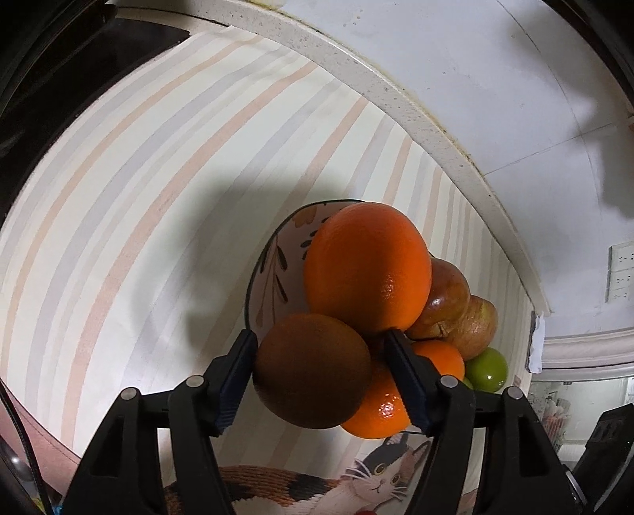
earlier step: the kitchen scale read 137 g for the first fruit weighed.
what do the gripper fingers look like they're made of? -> they look like black plastic with metal screws or pins at the joints.
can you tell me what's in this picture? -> a wrist camera view of a black gripper over a patterned dish of fruit on a striped surface, with a cat picture nearby and a pale wall behind.
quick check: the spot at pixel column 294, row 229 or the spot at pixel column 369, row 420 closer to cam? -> spot at pixel column 369, row 420
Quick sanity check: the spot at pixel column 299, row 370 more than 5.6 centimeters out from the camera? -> yes
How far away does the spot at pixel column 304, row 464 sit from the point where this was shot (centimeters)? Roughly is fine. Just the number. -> 15
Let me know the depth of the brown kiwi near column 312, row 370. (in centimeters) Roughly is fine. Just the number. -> 9
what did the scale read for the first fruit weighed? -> it read 137 g.
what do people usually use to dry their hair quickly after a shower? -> a hair dryer
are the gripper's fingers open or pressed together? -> they're open, with a gap between the two tips.
